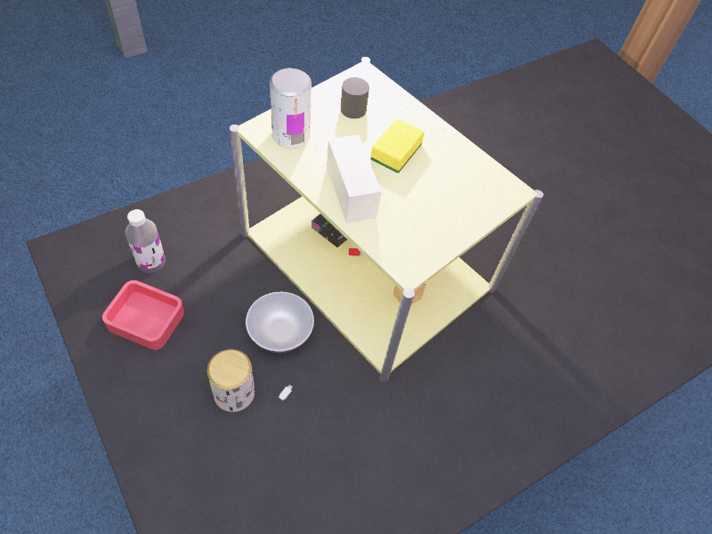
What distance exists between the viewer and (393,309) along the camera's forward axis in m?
1.256

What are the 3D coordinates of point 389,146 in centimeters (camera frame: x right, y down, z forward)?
(5.6, -20.3, 105.2)

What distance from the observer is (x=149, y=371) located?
3.777ft

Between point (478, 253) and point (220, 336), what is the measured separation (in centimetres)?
57.8

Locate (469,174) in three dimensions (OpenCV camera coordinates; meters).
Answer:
(0.195, -0.158, 1.073)

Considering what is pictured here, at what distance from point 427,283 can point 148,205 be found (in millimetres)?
631

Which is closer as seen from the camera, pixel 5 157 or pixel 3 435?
pixel 3 435

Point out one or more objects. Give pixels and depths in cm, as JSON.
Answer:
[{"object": "tray", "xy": [143, 314], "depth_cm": 121.2}, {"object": "can", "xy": [231, 380], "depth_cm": 103.8}, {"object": "bottle", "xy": [144, 242], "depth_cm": 118.8}, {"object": "bowl", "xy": [279, 321], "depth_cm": 122.7}]

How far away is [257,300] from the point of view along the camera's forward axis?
1.203 metres

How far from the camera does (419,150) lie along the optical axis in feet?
3.593

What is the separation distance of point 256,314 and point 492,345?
47.0 centimetres

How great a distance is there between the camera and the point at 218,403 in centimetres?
110.6

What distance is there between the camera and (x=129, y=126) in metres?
2.523

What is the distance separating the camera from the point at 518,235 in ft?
3.757

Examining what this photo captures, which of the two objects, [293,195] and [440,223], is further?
[293,195]

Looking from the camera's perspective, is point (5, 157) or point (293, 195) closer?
point (293, 195)

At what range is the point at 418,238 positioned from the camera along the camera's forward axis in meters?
0.986

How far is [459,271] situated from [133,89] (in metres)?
1.921
